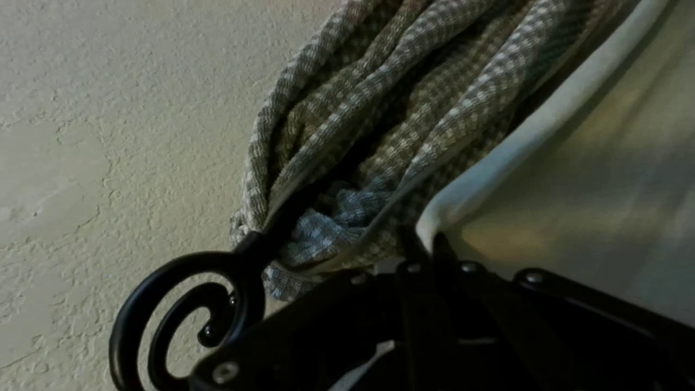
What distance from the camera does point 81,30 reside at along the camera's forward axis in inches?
12.15

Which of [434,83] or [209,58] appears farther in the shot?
[209,58]

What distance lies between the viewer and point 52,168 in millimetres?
265

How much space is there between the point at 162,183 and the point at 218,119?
2.50 inches

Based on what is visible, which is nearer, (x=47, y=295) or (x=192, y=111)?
(x=47, y=295)

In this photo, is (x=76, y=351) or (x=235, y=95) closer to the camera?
(x=76, y=351)

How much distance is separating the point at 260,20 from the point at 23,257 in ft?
0.798

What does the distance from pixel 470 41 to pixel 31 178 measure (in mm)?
307

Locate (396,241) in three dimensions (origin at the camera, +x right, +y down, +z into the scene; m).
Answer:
(0.023, 0.022, 0.204)

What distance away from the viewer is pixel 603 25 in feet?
0.938

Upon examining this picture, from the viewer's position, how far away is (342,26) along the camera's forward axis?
0.762ft

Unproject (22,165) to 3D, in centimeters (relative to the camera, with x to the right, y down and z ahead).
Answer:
(-21.5, -2.1, 26.2)

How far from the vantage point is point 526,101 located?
0.252 meters

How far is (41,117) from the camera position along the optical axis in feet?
0.909

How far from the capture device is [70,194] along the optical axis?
0.261 m

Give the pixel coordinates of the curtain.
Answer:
[587, 196]

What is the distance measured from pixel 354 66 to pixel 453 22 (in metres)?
0.074

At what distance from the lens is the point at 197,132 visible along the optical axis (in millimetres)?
295

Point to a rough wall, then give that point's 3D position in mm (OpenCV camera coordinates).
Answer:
[98, 119], at (-179, -56, 284)

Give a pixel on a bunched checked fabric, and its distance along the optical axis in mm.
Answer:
(391, 124), 253 mm
